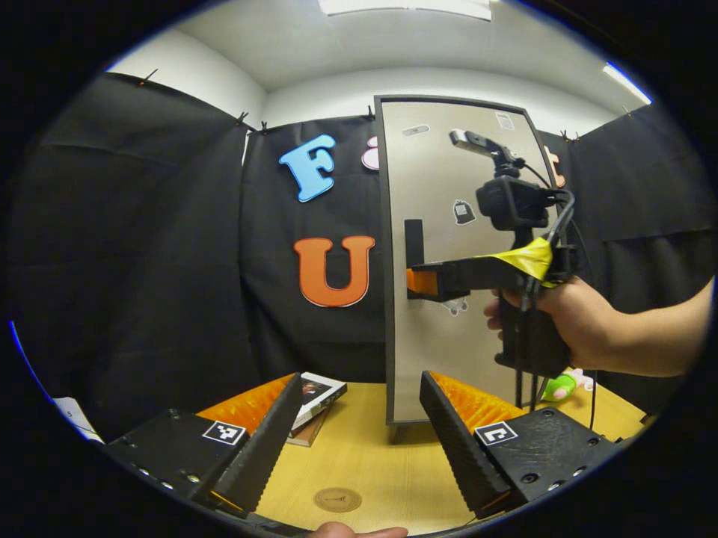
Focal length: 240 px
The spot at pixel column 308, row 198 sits 36 in from the camera.
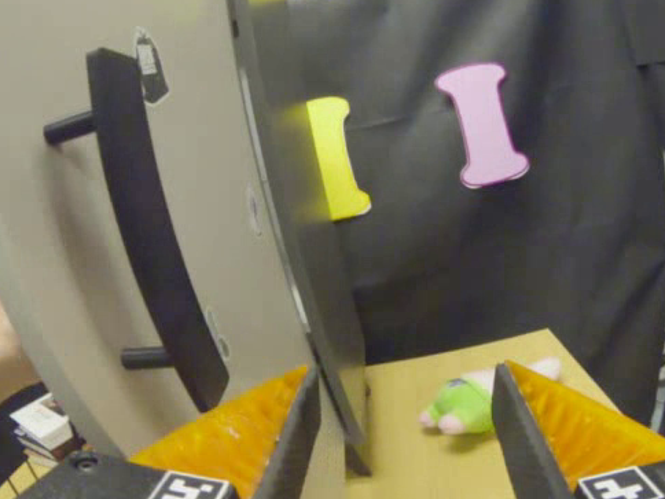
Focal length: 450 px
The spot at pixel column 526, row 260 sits 38 in from the camera.
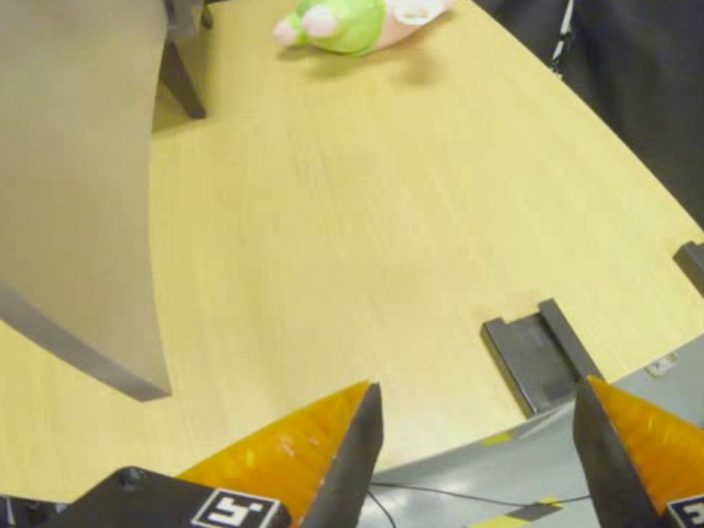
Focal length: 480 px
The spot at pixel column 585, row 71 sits 39 in from the camera.
